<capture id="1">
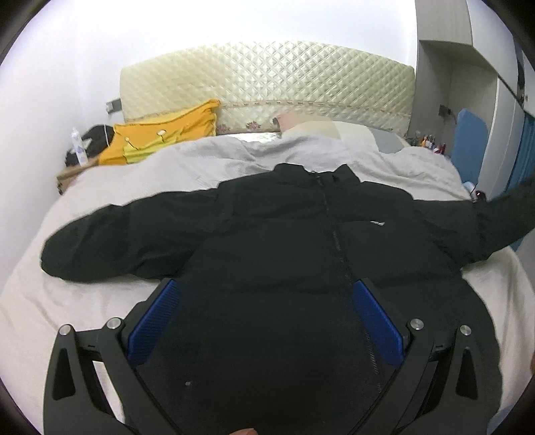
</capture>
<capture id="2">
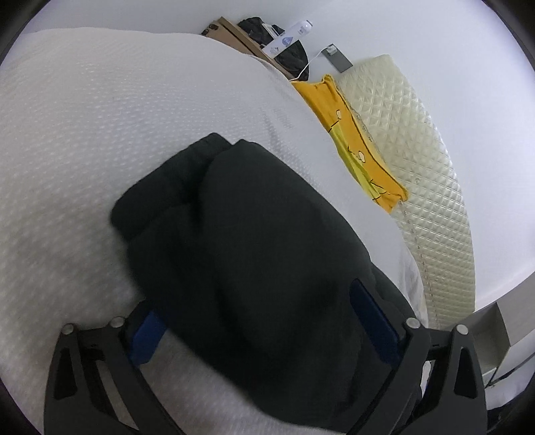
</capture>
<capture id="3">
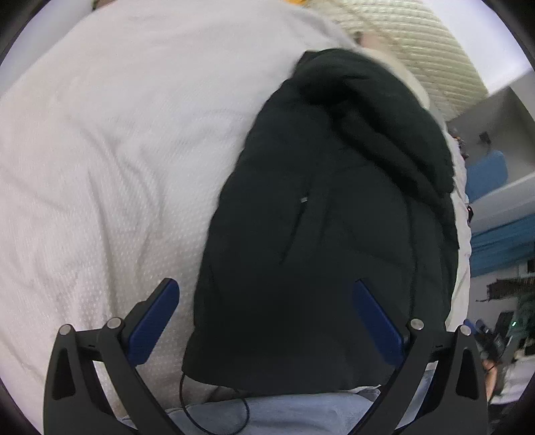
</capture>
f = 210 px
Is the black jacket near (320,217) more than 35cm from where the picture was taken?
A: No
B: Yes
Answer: A
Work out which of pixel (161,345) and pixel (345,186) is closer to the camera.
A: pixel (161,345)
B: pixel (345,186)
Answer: A
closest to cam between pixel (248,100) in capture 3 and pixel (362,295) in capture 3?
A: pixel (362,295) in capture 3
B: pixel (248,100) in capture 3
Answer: A
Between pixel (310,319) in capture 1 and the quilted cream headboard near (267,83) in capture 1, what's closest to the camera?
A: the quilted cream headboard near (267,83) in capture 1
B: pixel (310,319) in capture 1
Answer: B
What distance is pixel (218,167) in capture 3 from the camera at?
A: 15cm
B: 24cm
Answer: B
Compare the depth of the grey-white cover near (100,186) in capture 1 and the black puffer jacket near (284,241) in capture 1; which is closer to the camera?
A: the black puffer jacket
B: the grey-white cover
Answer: A
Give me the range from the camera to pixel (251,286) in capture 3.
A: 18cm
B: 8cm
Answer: A
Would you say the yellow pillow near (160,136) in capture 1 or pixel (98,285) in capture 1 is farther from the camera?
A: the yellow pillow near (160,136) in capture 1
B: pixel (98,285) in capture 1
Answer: A
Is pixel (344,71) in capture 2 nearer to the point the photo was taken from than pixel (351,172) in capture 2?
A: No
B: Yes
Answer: A
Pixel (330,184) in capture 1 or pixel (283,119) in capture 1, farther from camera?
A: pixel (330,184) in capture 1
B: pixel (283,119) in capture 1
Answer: B
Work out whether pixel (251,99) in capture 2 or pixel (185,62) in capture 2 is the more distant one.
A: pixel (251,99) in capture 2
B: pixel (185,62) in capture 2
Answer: A
